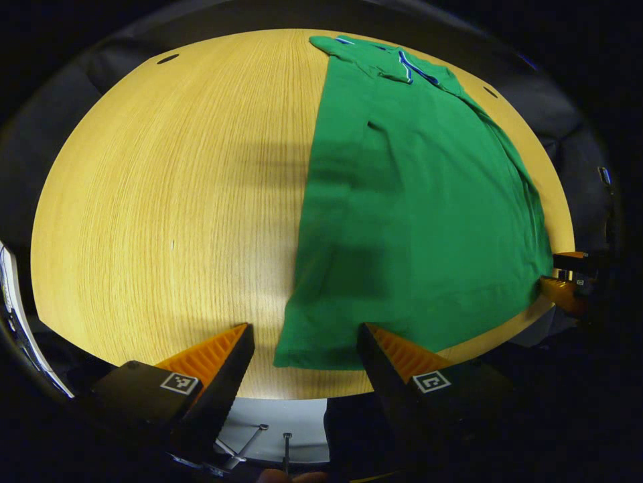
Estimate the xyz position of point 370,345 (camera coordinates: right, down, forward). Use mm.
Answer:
(34, 80, 128)

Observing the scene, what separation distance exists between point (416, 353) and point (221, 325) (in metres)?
0.14

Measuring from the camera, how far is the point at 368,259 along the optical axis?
0.16 m

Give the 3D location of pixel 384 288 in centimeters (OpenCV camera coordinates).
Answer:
(5.1, 4.2, 16.2)

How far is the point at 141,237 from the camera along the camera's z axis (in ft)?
0.47

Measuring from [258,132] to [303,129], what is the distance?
0.04m

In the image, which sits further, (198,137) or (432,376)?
(198,137)

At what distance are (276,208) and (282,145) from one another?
0.07 m

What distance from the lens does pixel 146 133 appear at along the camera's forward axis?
0.531ft

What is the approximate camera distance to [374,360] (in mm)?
115

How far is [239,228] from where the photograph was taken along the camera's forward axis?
0.16 m

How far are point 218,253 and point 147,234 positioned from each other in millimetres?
79

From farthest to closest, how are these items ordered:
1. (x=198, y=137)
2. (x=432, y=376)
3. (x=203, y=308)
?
1. (x=198, y=137)
2. (x=203, y=308)
3. (x=432, y=376)

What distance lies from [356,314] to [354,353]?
0.04m

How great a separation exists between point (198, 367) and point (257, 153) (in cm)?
19.0

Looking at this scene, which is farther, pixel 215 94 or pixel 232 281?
pixel 215 94

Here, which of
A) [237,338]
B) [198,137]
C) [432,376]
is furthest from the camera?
[198,137]

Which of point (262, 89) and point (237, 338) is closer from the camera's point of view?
point (237, 338)

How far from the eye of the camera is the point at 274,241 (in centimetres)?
16.1

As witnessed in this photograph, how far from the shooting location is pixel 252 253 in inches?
6.19

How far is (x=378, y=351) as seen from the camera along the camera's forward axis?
0.11 m

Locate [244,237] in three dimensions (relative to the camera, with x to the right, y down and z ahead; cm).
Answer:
(-5.9, -0.4, 15.8)

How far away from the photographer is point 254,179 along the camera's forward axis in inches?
6.64
